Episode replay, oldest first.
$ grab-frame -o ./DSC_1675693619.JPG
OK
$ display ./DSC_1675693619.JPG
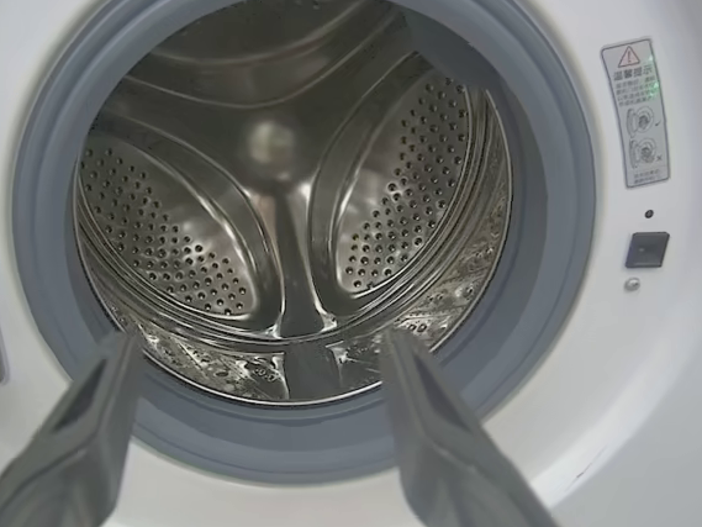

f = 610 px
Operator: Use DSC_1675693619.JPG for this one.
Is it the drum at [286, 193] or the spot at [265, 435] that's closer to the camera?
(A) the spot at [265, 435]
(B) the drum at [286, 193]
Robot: (A)
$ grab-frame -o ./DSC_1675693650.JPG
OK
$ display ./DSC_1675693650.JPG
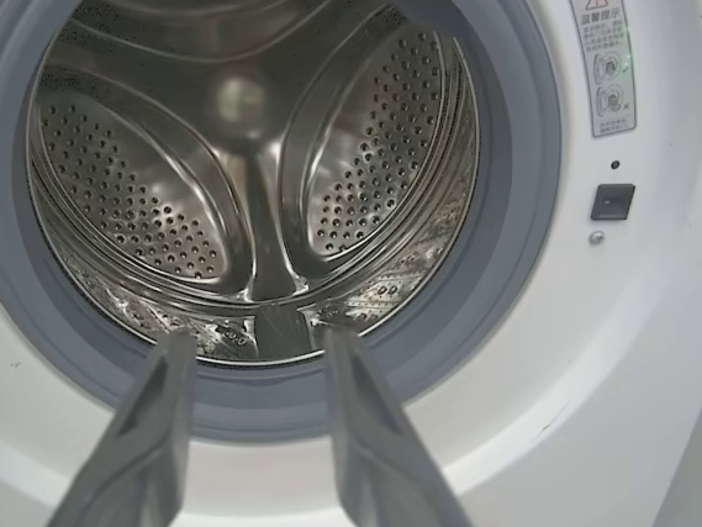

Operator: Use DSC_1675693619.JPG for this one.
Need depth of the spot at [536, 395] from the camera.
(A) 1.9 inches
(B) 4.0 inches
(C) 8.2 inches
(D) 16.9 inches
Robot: (D)
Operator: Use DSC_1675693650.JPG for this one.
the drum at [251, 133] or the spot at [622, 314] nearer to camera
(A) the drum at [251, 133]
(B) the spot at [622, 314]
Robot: (B)
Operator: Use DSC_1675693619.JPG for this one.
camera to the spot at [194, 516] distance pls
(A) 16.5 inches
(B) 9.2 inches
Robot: (A)
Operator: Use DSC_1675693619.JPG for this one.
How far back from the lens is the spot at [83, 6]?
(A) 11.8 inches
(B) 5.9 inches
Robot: (A)
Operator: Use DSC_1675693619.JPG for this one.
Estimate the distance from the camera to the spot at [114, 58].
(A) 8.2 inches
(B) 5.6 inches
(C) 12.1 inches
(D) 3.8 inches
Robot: (C)
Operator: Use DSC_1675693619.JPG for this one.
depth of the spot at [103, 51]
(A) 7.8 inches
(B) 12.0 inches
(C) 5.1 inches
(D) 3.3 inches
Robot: (B)
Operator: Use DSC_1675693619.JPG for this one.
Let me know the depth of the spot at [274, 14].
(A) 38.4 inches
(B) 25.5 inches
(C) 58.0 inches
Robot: (B)
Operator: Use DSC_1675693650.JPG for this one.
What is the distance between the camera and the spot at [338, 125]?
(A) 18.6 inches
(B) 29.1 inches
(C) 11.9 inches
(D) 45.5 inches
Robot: (B)
